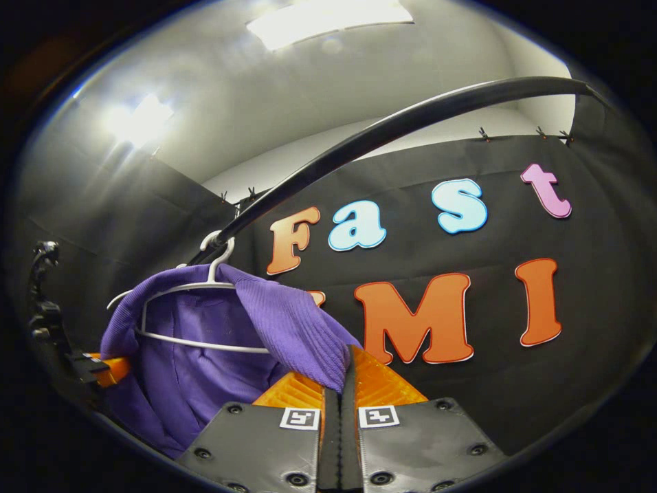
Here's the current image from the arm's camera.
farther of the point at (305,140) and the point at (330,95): The point at (305,140)
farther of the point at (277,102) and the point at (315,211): The point at (277,102)
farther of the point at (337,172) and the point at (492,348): The point at (337,172)
